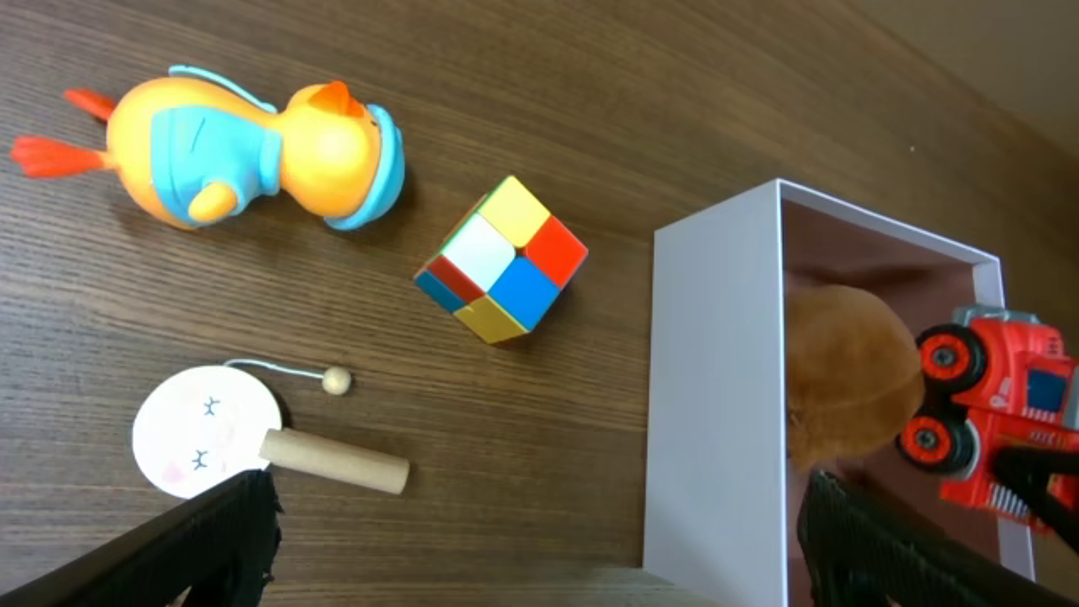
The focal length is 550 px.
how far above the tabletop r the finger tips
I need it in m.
0.168
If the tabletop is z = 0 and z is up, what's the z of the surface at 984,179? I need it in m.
0.000
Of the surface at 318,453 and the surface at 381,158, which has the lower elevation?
surface at 318,453
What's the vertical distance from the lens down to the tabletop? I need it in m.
0.258
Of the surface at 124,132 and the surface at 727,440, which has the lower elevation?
surface at 124,132
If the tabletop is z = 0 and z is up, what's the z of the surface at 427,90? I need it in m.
0.000
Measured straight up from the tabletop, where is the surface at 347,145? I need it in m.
0.052
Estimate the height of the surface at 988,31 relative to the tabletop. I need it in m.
0.043
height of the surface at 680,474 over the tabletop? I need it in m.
0.031
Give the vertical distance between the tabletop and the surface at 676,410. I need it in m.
0.027
